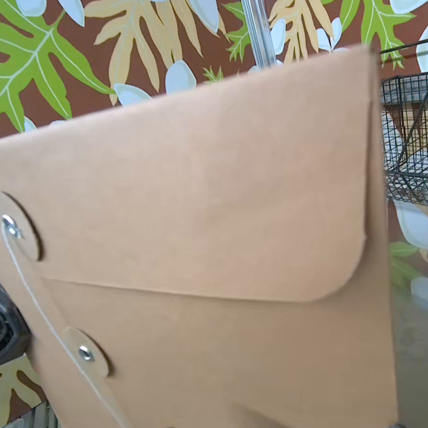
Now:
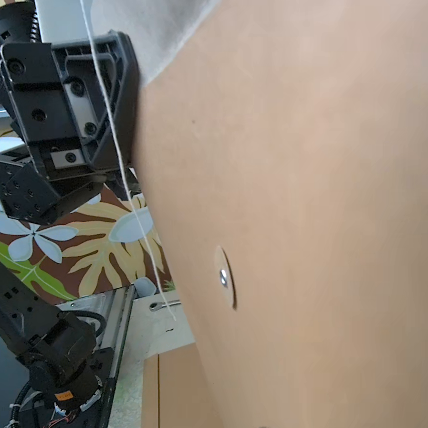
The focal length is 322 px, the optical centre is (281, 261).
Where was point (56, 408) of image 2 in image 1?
out of view
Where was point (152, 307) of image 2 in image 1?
hidden
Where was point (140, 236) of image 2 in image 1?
hidden
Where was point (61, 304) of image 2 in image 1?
out of view
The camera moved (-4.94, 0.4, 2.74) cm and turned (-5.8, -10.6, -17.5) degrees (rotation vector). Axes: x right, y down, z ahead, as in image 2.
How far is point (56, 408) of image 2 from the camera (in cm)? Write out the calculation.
In image 1: out of view, so can't triangulate
Estimated depth ≈ 51.9 cm
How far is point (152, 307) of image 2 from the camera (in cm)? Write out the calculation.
In image 1: hidden, so can't triangulate
Estimated depth ≈ 73.5 cm
